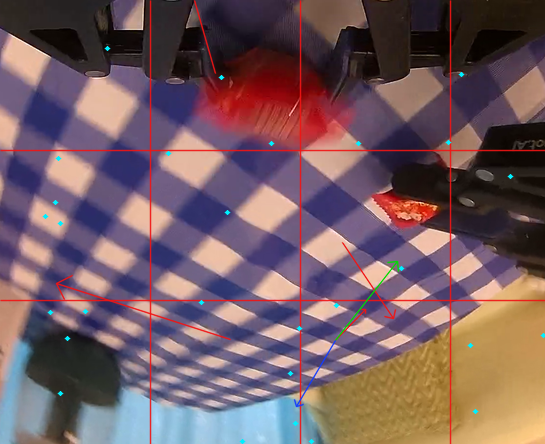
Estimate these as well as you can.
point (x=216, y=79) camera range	0.11 meters
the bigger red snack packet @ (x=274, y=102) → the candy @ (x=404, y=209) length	0.10 meters
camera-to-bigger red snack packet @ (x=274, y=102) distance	0.11 meters
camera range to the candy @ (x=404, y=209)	0.18 meters
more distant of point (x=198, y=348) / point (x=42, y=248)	Point (x=198, y=348)
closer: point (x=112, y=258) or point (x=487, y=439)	Point (x=112, y=258)
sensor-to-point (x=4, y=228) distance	0.24 meters
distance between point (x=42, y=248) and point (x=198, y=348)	0.19 meters
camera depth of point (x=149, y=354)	0.39 meters
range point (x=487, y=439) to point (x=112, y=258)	1.19 meters
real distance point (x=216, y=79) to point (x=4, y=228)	0.24 meters
